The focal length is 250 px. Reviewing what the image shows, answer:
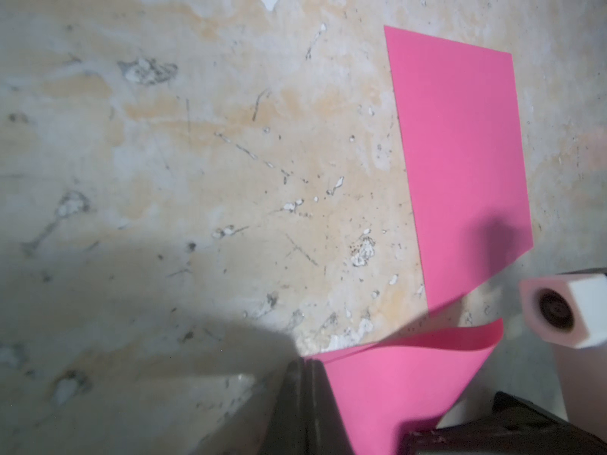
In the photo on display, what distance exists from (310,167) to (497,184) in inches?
6.28

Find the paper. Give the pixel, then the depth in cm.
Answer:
(390, 388), 11.9 cm

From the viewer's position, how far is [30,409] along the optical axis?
6.4 cm

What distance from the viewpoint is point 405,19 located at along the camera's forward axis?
0.137 meters

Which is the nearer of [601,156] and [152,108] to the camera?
[152,108]

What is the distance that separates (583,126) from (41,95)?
454 mm

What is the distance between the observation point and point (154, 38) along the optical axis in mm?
80

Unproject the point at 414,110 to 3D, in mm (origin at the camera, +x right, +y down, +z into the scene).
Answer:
(61, -60, 138)

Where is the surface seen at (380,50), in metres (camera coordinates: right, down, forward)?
(0.039, -0.083, 0.127)

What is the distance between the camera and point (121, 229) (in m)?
0.074

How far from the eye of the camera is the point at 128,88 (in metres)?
0.076

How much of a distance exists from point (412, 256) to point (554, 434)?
0.342 ft

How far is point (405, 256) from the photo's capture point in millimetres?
132

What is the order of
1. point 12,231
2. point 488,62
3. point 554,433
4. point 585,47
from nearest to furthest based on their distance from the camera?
point 12,231 → point 554,433 → point 488,62 → point 585,47

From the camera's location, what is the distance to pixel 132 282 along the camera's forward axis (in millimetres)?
75

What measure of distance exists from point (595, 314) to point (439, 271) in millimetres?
65

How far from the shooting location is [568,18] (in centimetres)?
26.5

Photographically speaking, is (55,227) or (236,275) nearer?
(55,227)
